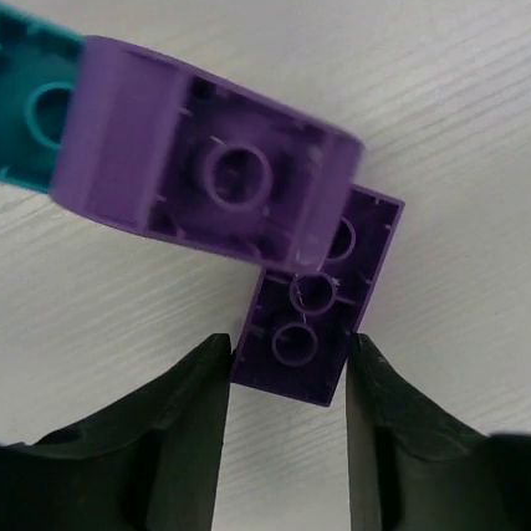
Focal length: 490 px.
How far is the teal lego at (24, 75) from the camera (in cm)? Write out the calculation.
True size ≈ 3.0 cm
Edge pixels: (3, 181), (37, 18)
Apparent size = sqrt((37 - 3)^2 + (181 - 18)^2) = 167 px
Depth = focal length * true size / apparent size = 490 * 3.0 / 167 = 8.8 cm
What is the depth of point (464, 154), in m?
0.148
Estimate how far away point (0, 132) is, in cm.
9.1
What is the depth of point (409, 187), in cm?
14.8
